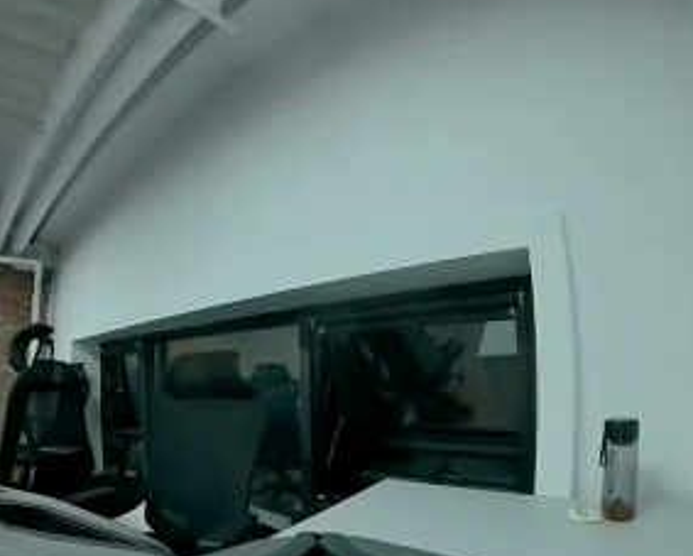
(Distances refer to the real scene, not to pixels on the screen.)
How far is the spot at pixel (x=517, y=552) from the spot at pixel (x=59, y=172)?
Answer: approx. 2.90 meters
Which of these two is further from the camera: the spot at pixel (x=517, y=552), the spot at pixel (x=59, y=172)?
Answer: the spot at pixel (x=59, y=172)
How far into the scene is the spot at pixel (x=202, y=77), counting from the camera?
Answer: approx. 1.90 meters
